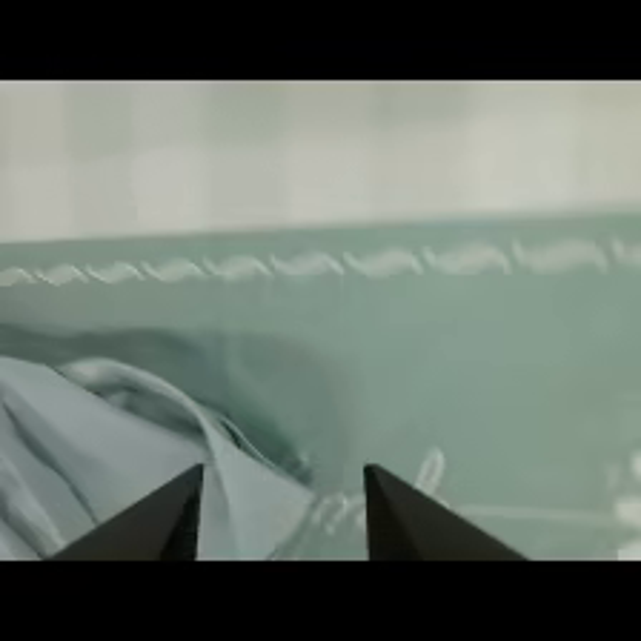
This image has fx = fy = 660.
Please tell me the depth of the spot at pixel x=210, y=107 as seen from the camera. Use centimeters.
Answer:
30.8cm.
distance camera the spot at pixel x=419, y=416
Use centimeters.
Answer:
29.6cm.
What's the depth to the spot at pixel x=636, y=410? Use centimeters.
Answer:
26.0cm.
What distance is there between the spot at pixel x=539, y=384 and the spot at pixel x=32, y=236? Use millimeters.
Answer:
272mm.
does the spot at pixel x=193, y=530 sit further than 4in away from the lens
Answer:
Yes.
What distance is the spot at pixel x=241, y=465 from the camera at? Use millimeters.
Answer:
306mm.
